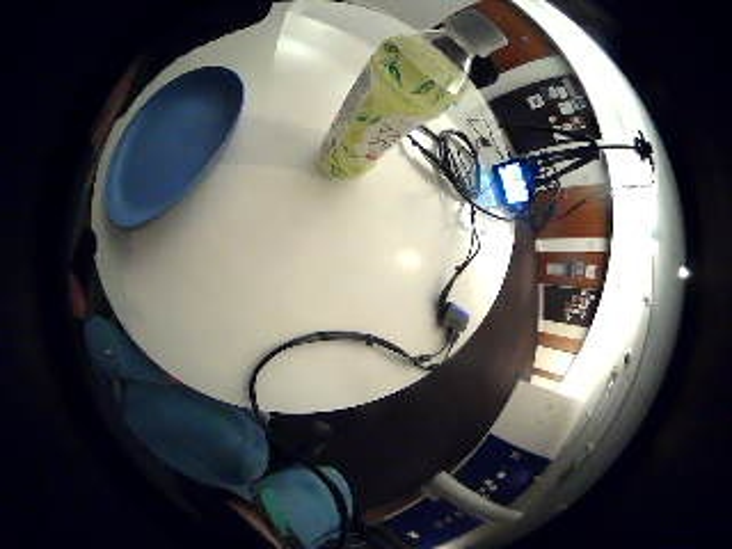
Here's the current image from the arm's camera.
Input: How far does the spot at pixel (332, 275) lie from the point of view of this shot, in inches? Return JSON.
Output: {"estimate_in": 7.9}
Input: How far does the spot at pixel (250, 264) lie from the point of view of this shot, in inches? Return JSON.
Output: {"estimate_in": 6.1}
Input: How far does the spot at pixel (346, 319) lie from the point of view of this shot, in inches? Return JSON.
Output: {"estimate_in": 8.3}
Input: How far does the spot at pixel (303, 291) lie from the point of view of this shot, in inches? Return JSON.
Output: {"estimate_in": 7.3}
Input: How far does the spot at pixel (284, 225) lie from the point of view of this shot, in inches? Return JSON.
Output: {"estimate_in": 6.8}
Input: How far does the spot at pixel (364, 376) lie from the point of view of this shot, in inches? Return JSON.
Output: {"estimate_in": 8.9}
